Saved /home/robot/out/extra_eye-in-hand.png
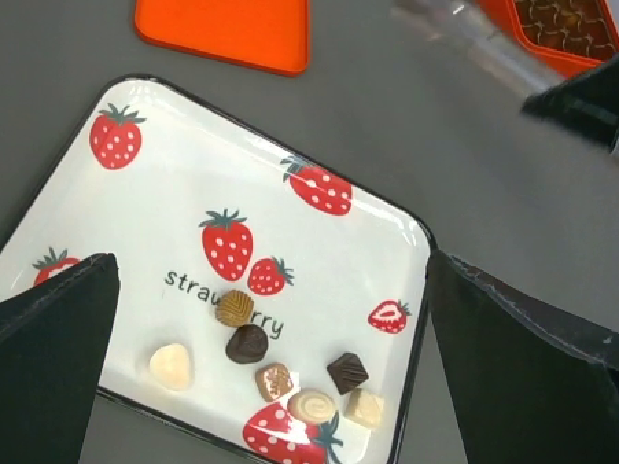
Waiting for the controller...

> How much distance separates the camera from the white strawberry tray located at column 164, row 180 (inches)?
18.0 inches.
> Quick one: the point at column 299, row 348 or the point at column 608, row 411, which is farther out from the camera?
The point at column 299, row 348.
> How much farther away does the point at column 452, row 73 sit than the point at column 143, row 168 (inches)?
8.3 inches.
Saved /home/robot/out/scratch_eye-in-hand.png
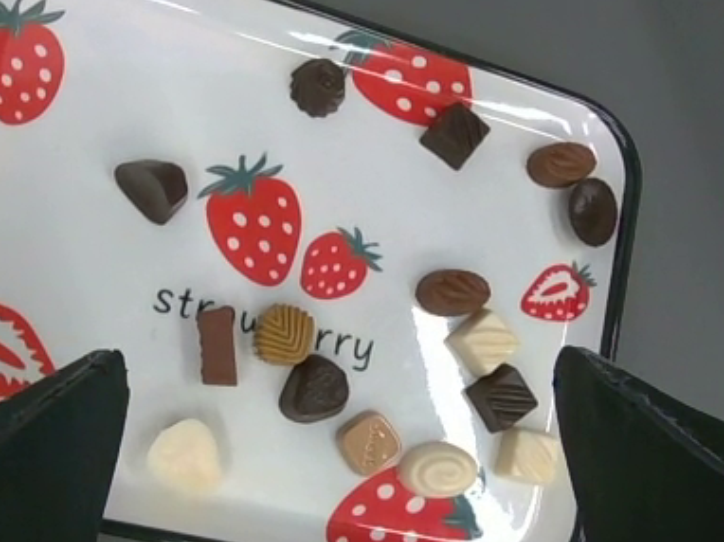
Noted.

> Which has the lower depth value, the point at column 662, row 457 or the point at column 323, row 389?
The point at column 662, row 457.
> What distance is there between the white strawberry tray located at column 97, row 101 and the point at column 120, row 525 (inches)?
7.7 inches.
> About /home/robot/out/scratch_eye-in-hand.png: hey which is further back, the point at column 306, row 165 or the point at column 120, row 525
The point at column 306, row 165.
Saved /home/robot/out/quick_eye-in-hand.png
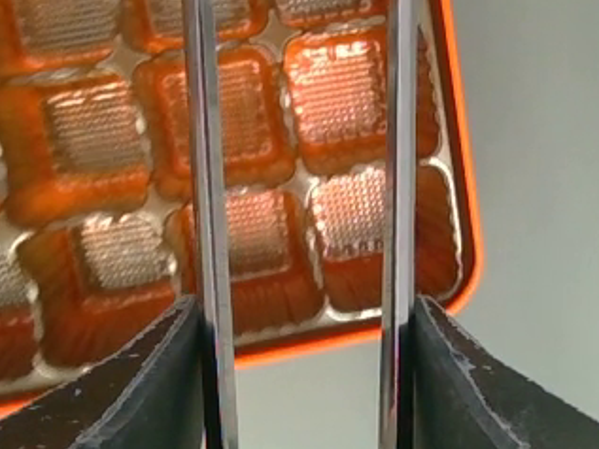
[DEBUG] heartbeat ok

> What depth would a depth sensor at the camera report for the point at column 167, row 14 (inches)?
9.6 inches.
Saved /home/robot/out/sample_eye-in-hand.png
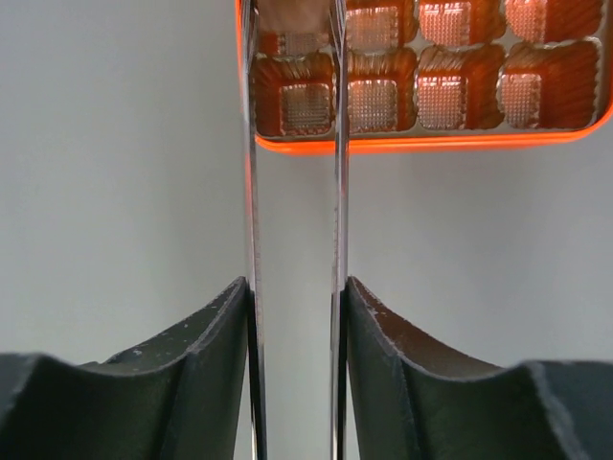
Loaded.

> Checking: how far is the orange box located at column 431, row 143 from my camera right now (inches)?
7.4 inches.
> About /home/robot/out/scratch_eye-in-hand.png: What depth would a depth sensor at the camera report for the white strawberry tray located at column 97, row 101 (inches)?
13.7 inches.
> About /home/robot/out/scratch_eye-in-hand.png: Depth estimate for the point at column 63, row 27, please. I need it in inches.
13.6 inches.
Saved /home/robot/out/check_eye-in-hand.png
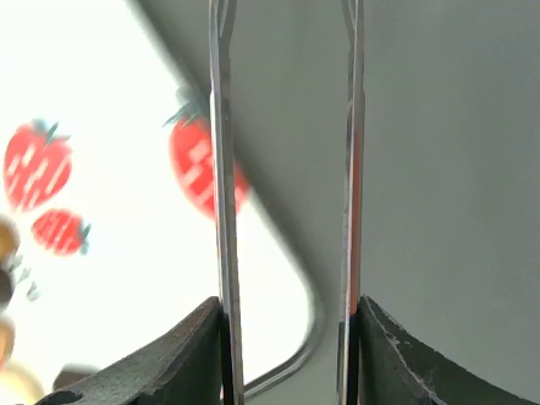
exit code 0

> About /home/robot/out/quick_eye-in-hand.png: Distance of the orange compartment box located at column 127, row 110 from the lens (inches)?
9.9 inches.
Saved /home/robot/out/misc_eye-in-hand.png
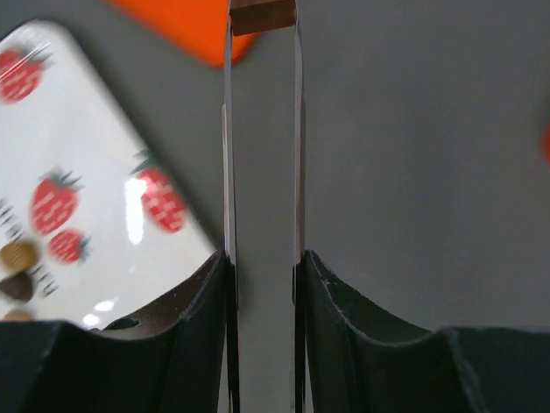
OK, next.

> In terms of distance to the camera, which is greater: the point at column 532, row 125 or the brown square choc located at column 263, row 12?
The point at column 532, row 125.
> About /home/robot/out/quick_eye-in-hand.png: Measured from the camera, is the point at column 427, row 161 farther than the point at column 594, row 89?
No.
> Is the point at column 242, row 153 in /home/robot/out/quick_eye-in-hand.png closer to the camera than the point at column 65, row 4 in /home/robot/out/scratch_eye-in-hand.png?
Yes.
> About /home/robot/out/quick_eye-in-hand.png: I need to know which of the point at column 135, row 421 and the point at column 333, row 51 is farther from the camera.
The point at column 333, row 51.
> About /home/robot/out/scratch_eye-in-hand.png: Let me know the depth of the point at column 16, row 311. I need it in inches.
12.7 inches.
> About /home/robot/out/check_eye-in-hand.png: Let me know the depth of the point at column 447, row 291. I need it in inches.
11.1 inches.
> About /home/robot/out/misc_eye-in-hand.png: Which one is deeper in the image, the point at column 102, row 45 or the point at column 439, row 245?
The point at column 102, row 45.
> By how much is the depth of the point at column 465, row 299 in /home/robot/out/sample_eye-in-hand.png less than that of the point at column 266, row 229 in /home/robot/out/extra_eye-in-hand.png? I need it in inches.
9.2 inches.
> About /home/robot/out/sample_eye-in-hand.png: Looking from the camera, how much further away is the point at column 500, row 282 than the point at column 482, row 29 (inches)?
1.5 inches.
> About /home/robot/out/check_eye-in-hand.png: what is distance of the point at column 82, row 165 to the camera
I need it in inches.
12.2 inches.
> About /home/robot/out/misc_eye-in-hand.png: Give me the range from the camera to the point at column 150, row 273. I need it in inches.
12.3 inches.
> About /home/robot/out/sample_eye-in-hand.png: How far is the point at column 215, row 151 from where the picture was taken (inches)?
10.1 inches.
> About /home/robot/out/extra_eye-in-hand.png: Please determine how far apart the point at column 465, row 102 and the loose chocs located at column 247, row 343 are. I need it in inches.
16.1 inches.
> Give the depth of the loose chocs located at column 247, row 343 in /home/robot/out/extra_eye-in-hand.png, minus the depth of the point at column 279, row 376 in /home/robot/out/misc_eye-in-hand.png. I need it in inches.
5.3 inches.
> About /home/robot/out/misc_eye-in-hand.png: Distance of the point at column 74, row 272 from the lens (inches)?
12.7 inches.
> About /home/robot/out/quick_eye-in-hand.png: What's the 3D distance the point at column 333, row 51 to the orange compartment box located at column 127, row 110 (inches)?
2.9 inches.
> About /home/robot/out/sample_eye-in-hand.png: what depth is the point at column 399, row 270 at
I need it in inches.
10.0 inches.
